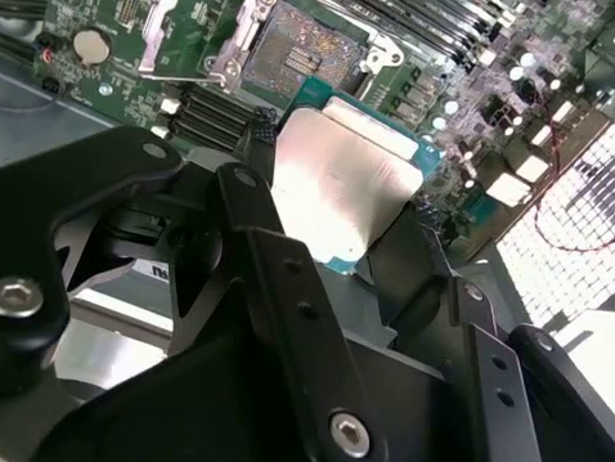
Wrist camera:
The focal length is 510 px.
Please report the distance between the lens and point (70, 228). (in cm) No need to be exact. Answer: 8 centimeters, roughly.
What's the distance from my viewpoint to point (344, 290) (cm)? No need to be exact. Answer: 32 centimeters, roughly.
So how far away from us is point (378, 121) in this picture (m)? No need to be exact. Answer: I'd say 0.14 meters.
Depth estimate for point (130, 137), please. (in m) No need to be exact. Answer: 0.10 meters from the camera.
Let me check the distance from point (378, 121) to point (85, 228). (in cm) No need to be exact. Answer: Best guess: 8 centimeters.
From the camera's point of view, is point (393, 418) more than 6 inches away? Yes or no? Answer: No
